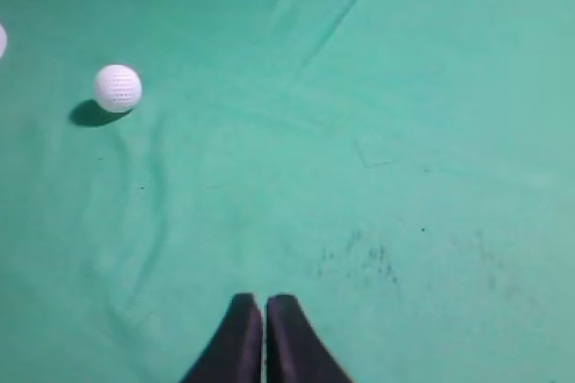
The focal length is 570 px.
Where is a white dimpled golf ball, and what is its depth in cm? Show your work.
Pixel: (117, 82)
Opposite edges: (95, 88), (142, 88)
Apparent size = 142 − 95 = 47 px
Real size ≈ 3.9 cm
Distance from the camera = focal length × real size / apparent size = 570 × 3.9 / 47 = 47.3 cm
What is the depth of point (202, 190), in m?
0.426
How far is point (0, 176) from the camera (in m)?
0.467
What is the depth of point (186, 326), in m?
0.349
